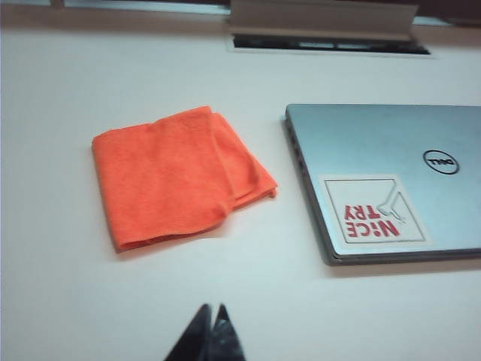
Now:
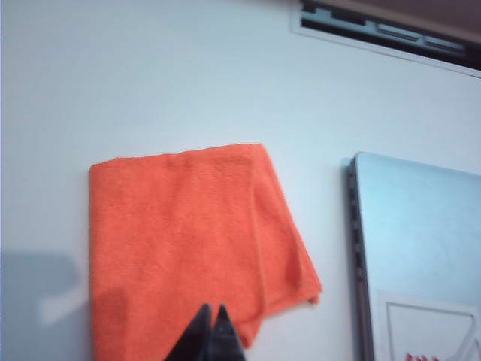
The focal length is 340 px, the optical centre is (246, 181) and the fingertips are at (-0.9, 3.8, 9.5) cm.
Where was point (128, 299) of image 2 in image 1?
[133, 206]
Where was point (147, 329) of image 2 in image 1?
[150, 219]
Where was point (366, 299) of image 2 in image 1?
[310, 184]
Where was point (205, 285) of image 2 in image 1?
[189, 192]
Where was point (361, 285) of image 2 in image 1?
[306, 177]
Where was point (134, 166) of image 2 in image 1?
[123, 133]
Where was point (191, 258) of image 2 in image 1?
[175, 179]
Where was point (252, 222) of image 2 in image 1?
[217, 152]
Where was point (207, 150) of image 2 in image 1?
[175, 114]
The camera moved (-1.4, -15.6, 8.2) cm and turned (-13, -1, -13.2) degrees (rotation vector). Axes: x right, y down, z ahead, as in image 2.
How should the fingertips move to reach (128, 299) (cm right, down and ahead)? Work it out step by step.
Match in image 1: (133, 206)
Lens distortion: small
With the camera's turn undone = (133, 206) rotated by (13, 1, 13.2) degrees = (144, 103)
Disparity in y = 103 - 299 = -196 px
Pixels from centre = 103 - 181 = -78 px
Depth = (focal length × move down - pixels from centre × move ahead) / disparity = (340 × (-15.6) - (-78) × 8.2) / (-196) = (-5304 - (-639.6)) / (-196) = -4664.4 / (-196) = 23.8 cm
Right of the camera = (x - centre x) × depth / focal length = (128 - 246) × 23.8 / 340 = -8.3 cm
Down from the camera = (y - centre y) × depth / focal length = (299 - 181) × 23.8 / 340 = 8.3 cm
Offset = (right, down, depth) - fingertips = (-8.3, 8.3, 23.8) - (-0.9, 3.8, 9.5) = (-7.4, 4.5, 14.3) cm
Between the fingers? no
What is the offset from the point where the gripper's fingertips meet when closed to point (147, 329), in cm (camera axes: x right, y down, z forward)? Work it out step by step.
Match in image 1: (150, 219)
Lens distortion: small
With the camera's turn undone = (150, 219) rotated by (13, 1, 13.2) degrees = (158, 120)
Disparity in y = 120 - 329 = -209 px
Pixels from centre = 120 - 181 = -61 px
Depth = (focal length × move down - pixels from centre × move ahead) / disparity = (340 × (-15.6) - (-61) × 8.2) / (-209) = (-5304 - (-500.2)) / (-209) = -4803.8 / (-209) = 23.0 cm
Right of the camera = (x - centre x) × depth / focal length = (147 - 246) × 23.0 / 340 = -6.7 cm
Down from the camera = (y - centre y) × depth / focal length = (329 - 181) × 23.0 / 340 = 10.0 cm
Offset = (right, down, depth) - fingertips = (-6.7, 10.0, 23.0) - (-0.9, 3.8, 9.5) = (-5.8, 6.2, 13.5) cm
Between the fingers? no
